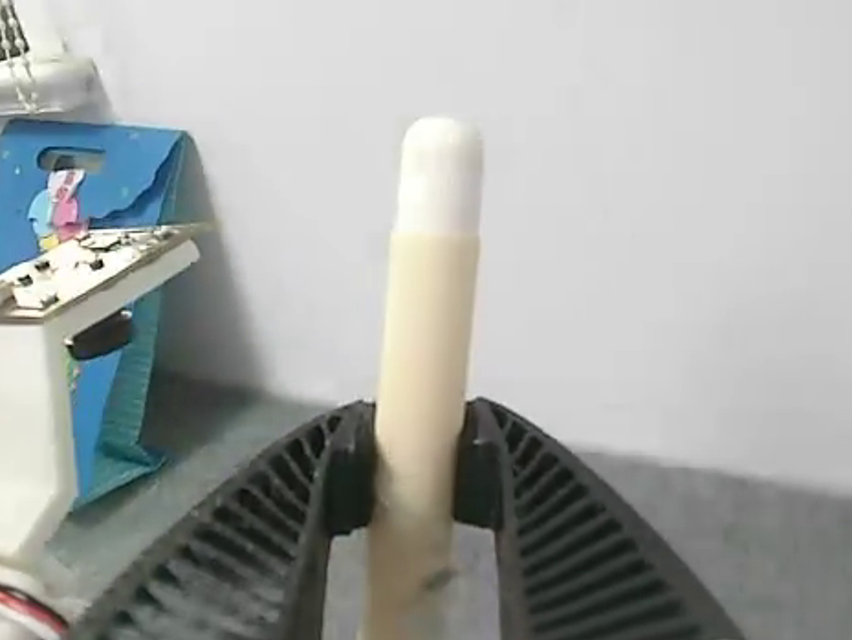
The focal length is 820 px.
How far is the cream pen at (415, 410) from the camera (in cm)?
12.3
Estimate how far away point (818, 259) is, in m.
0.434
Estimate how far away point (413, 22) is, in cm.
47.7
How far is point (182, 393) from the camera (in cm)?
67.8
